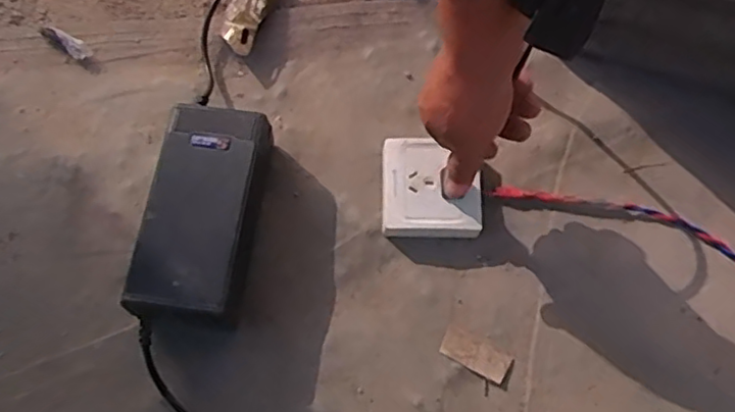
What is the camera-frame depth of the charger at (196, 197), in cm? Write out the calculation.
Opposite edges: (228, 108), (175, 313)
True size parallel to the image plane ≈ 18.0 cm
Apparent size = √((228 − 175)² + (313 − 108)²) = 212 px
Focal length ≈ 660 px
Distance from the camera = focal length × true size ÷ apparent size = 660 × 18.0 ÷ 212 = 56.0 cm
